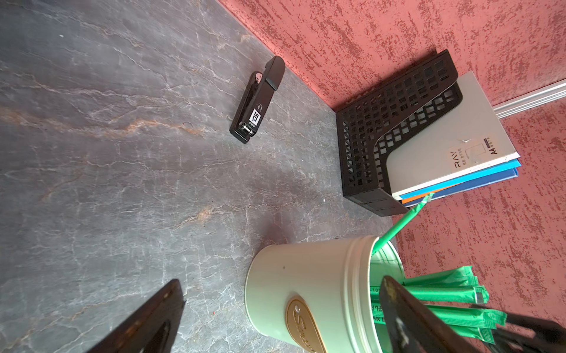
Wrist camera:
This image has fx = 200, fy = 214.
**Question:** What's the offset between my fingertips and the black stapler located at (264, 82), per axis of my own frame (centimetres)? No need to be exact. Positive means right and down and forward.
**Answer:** (-3, -7, +27)

**Question:** Move the end effector until it points at the brown oval badge located at (301, 326) — how far in each direction, sideways and vertical (centimetres)? No need to be exact. Use signs: + is right and down.
**Answer:** (+2, +11)

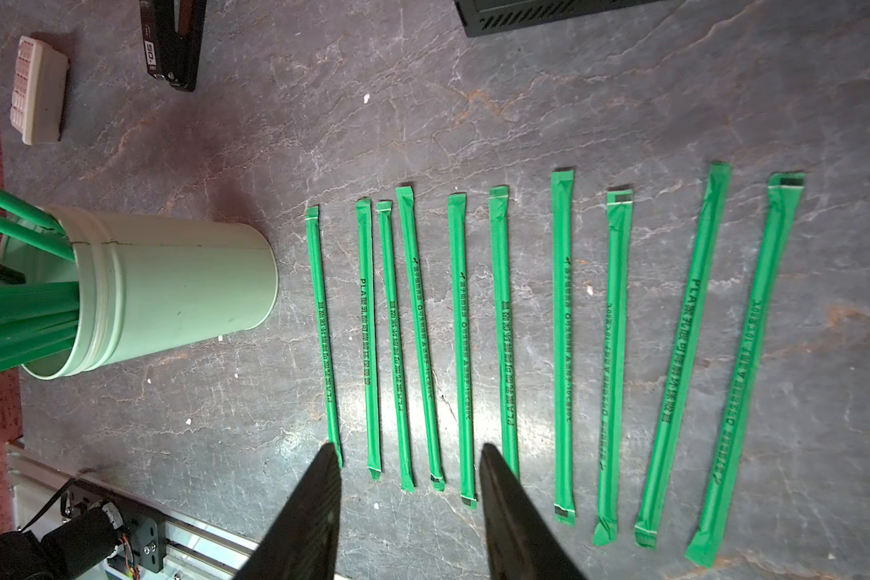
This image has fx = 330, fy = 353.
**Question:** What's the offset between my fingertips and the black stapler located at (171, 37), per axis of my own frame (centimetres)? No need to be exact. Count right and down and forward as positive.
**Answer:** (-25, -14, +34)

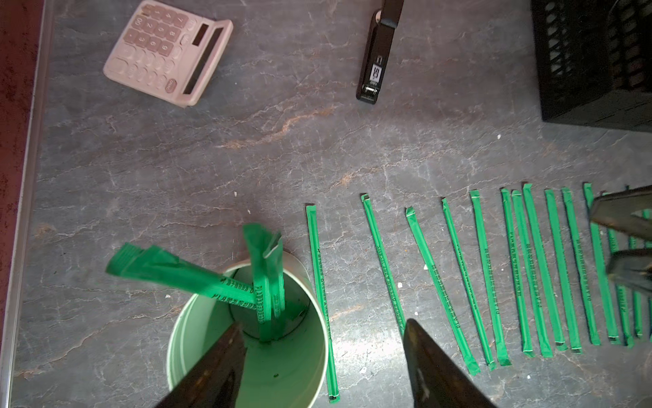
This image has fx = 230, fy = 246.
**Question:** What's the offset between my fingertips and the pink calculator located at (166, 54), per axis of my own frame (centimetres)? No need to be exact. Positive means right and down and forward.
**Answer:** (-20, -11, +28)

